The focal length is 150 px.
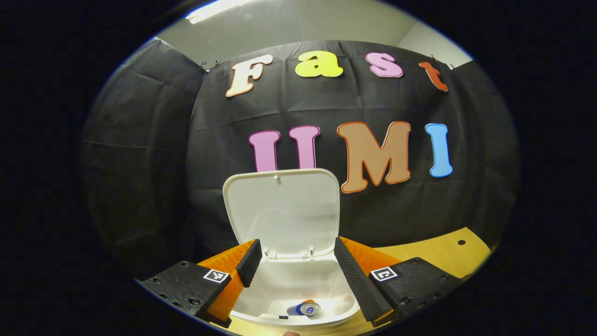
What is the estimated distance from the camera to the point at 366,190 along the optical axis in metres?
0.570

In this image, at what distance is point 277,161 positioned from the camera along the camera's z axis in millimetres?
645

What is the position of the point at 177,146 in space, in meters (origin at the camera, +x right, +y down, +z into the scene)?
(-0.634, -0.135, 0.570)

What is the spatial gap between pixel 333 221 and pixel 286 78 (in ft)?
2.377

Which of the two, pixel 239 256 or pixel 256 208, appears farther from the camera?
pixel 256 208

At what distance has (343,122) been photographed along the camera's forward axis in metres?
0.561

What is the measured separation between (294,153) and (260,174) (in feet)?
1.327

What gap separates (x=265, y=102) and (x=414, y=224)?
1.001 m

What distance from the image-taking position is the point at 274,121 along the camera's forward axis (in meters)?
0.622

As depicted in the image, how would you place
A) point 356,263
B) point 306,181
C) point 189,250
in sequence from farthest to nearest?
point 189,250
point 306,181
point 356,263

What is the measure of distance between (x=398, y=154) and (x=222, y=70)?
1.159 metres

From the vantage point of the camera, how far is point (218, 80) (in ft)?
2.196

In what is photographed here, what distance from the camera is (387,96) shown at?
501mm

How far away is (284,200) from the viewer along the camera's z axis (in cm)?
23.5

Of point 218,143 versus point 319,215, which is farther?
point 218,143

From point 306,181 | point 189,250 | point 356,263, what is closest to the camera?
point 356,263

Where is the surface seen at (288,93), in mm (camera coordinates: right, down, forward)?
(-46, -404, 603)

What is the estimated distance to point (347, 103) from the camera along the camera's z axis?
0.555 m

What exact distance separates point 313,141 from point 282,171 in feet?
1.294

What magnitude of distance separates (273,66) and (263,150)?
0.549 m

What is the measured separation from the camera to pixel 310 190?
23.3 cm

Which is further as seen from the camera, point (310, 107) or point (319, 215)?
point (310, 107)

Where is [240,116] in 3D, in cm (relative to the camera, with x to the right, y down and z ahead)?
(-28.9, -29.8, 65.5)
